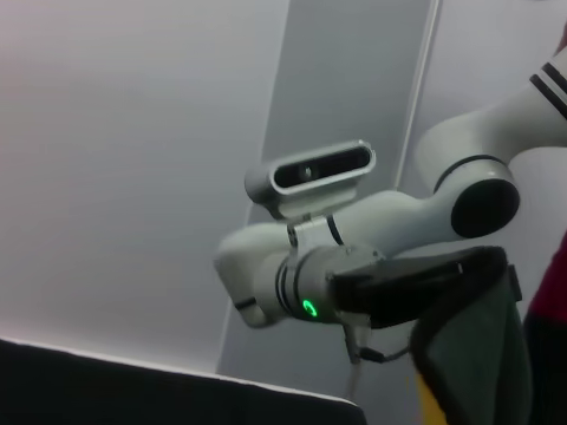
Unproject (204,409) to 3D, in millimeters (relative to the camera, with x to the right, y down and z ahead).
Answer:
(-88, 220, 807)

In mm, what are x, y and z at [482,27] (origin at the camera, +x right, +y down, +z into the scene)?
(391, -364, 1418)

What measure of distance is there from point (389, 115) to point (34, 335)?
808 millimetres

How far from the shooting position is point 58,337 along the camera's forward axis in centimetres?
91.6

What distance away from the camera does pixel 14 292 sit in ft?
2.977

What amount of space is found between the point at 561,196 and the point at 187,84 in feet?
3.797

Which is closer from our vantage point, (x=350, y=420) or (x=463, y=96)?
(x=350, y=420)

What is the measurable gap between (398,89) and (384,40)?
0.320 feet

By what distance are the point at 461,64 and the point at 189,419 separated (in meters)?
0.943

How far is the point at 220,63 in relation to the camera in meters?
0.888

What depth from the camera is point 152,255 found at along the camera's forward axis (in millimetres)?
911

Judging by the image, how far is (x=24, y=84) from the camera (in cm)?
87.8

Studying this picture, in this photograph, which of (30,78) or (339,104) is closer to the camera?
(30,78)

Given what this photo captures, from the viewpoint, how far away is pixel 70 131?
888mm

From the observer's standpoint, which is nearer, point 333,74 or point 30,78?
point 30,78

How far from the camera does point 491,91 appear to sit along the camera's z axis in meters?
1.438

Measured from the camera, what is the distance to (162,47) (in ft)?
2.892

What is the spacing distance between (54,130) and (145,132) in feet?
0.359

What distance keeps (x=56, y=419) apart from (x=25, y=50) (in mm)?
436

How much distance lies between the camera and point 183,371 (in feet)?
3.076

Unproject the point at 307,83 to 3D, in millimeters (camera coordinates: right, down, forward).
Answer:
(47, -254, 1408)
